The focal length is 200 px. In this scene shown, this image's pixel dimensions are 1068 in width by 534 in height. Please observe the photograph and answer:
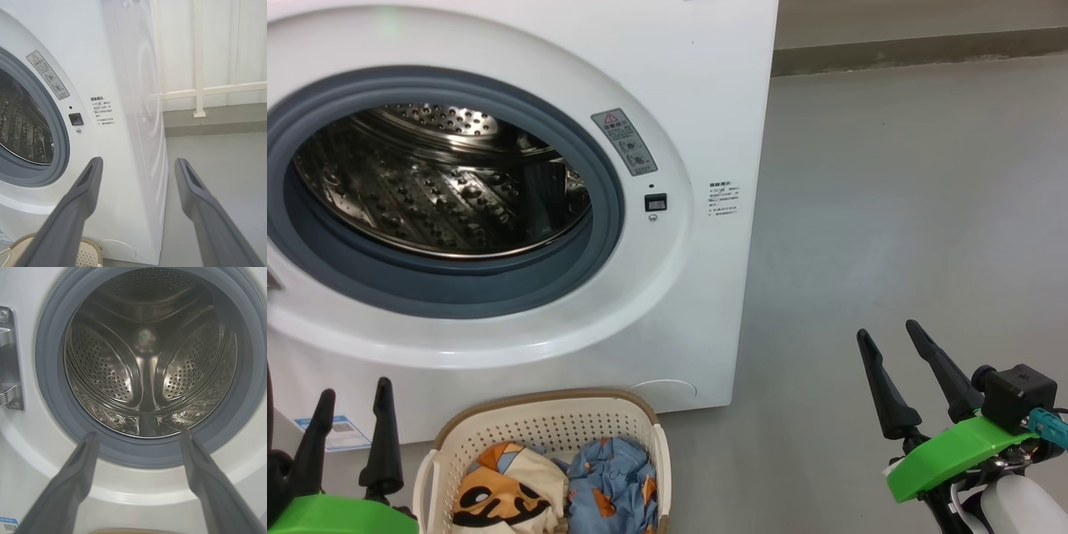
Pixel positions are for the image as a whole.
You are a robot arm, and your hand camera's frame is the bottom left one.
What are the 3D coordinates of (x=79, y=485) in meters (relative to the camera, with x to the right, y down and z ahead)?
(-0.021, 0.034, 0.079)

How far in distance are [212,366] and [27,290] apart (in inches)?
21.56

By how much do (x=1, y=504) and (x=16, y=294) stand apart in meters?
0.372

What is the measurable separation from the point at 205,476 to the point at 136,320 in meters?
0.576

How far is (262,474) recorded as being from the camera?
34.8 cm

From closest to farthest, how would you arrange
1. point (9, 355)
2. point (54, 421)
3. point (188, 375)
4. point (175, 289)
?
1. point (9, 355)
2. point (54, 421)
3. point (175, 289)
4. point (188, 375)

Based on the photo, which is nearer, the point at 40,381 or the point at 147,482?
the point at 40,381

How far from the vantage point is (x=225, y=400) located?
0.344 metres

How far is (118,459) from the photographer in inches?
14.05

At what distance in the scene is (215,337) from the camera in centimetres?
60.7

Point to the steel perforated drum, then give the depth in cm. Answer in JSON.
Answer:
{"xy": [145, 350], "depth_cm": 62.8}

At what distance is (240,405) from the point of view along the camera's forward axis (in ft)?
1.021

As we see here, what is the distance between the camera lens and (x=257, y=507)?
391mm

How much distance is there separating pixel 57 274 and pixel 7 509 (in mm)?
420

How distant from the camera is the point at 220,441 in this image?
33.9cm

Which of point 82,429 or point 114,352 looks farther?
point 114,352

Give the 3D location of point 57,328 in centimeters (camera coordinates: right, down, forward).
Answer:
(-9.3, -8.9, 26.3)

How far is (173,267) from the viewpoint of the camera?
9.19 inches
